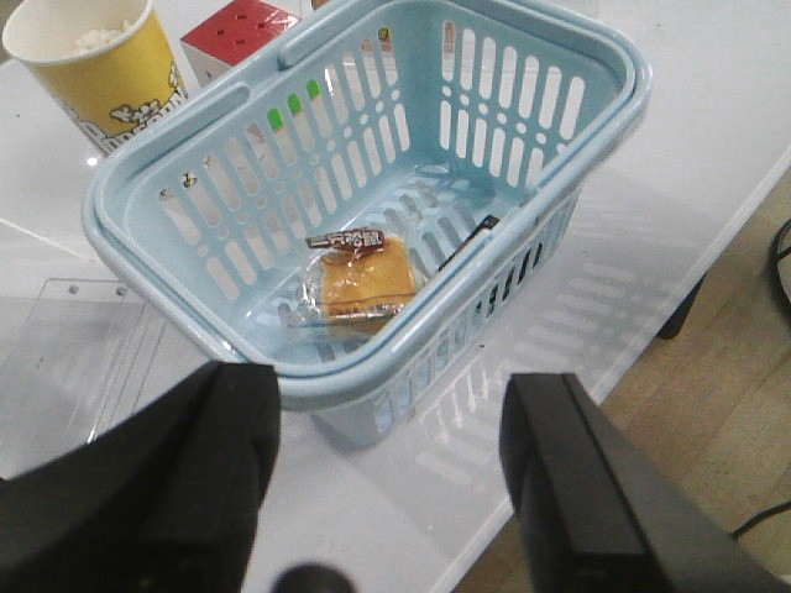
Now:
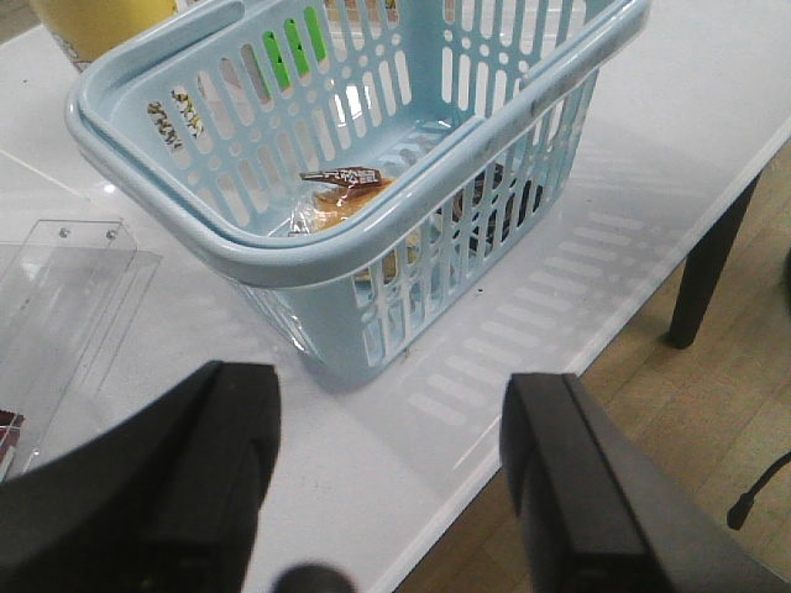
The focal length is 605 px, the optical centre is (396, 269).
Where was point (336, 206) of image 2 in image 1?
[343, 271]
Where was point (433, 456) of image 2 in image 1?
[442, 518]
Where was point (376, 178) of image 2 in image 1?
[380, 240]
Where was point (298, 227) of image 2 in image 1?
[307, 297]
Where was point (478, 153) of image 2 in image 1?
[486, 271]
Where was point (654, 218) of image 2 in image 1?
[646, 269]
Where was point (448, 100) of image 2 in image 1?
[446, 147]
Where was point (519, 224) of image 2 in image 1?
[519, 282]
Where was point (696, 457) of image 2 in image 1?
[681, 446]
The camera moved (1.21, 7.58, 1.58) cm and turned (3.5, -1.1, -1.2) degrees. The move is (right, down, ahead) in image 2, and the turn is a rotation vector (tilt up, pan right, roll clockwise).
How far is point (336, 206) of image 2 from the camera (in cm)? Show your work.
Same point in image 1: (343, 271)
Lens distortion: small
Corrected for the turn = (343, 271) rotated by (-3.5, 1.1, 1.2) degrees = (354, 307)
Disparity in y = 307 - 206 = 101 px
Pixels from centre = 307 - 269 = 38 px
Depth = (focal length * move down - pixels from centre * move ahead) / disparity = (605 * 7.58 - 38 * 1.58) / 101 = (4585.9 - 60.04) / 101 = 4525.86 / 101 = 44.8 cm
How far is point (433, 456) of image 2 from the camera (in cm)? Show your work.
Same point in image 1: (442, 518)
Lens distortion: small
Corrected for the turn = (442, 518) rotated by (-3.5, 1.1, 1.2) degrees = (449, 564)
Disparity in y = 564 - 456 = 108 px
Pixels from centre = 564 - 269 = 295 px
Depth = (focal length * move down - pixels from centre * move ahead) / disparity = (605 * 7.58 - 295 * 1.58) / 108 = (4585.9 - 466.1) / 108 = 4119.8 / 108 = 38.1 cm
